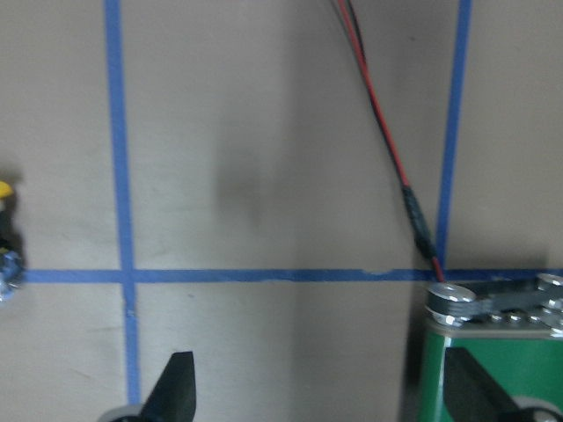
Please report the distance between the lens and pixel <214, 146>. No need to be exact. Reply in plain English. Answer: 11 inches.
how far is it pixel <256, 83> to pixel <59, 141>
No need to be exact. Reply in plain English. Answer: Approximately 5 inches.
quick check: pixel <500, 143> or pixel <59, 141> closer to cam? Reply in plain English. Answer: It's pixel <59, 141>.
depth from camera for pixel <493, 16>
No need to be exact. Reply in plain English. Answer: 12 inches or so.
